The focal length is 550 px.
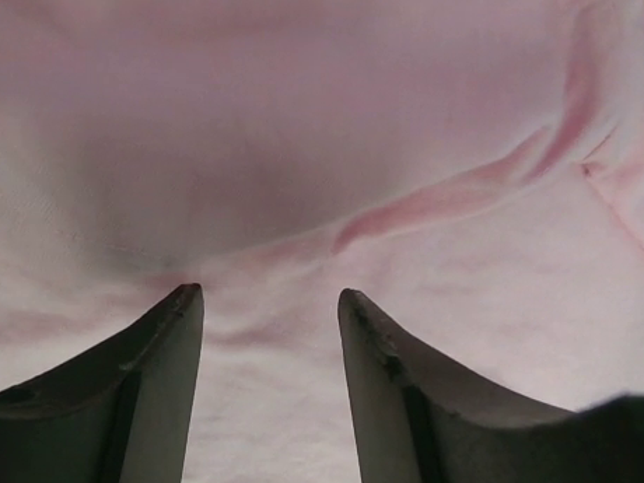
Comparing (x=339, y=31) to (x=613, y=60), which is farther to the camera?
(x=613, y=60)

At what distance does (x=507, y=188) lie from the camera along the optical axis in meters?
0.18

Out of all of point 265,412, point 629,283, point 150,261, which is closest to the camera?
point 150,261

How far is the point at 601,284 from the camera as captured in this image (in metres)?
0.21

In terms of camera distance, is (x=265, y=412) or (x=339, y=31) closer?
(x=339, y=31)

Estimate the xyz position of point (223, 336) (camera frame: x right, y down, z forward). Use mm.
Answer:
(-31, 30, 171)

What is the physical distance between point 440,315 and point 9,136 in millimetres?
145

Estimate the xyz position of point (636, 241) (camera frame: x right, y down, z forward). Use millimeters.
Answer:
(114, 0, 207)

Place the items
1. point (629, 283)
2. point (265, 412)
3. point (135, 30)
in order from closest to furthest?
point (135, 30) → point (265, 412) → point (629, 283)

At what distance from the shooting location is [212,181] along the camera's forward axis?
145 millimetres

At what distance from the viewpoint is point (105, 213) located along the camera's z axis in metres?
0.14

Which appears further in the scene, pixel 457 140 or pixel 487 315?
pixel 487 315

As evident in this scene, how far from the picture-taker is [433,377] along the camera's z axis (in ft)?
0.29

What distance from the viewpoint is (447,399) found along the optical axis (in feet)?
0.26

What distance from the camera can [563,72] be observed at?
0.532ft

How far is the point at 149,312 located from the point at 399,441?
63 mm

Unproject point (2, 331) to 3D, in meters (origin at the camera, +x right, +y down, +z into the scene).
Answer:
(-0.090, 0.025, 0.147)

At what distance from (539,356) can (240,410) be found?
12.0 centimetres

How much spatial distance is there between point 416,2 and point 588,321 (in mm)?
146

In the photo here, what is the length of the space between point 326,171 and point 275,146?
1.7cm

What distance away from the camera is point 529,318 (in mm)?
209

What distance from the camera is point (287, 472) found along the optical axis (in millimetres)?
210

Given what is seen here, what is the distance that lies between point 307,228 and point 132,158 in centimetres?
5.4
